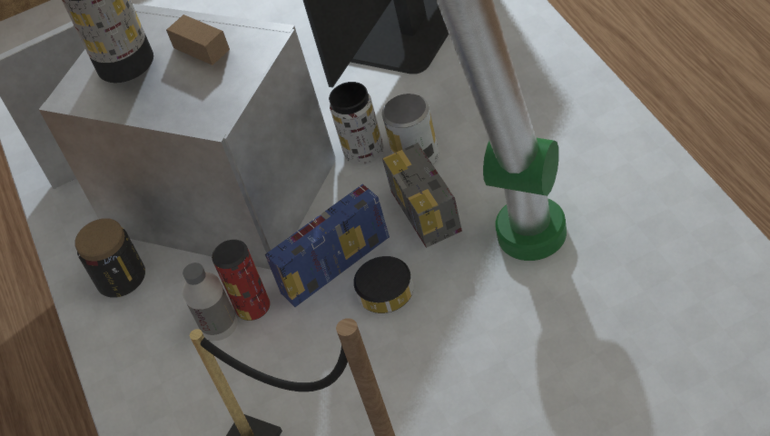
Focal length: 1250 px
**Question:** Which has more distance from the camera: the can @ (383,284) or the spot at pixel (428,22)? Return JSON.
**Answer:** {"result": "spot at pixel (428,22)"}

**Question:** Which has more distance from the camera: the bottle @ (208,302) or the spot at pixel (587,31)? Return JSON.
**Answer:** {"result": "spot at pixel (587,31)"}

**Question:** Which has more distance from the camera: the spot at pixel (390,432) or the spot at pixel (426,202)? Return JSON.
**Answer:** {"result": "spot at pixel (426,202)"}

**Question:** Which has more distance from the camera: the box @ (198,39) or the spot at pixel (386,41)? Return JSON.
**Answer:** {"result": "spot at pixel (386,41)"}

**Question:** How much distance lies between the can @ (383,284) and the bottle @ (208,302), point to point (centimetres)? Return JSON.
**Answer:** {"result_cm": 25}

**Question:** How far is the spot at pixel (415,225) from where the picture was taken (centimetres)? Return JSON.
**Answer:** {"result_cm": 189}

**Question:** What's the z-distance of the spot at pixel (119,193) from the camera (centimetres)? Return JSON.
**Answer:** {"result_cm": 191}

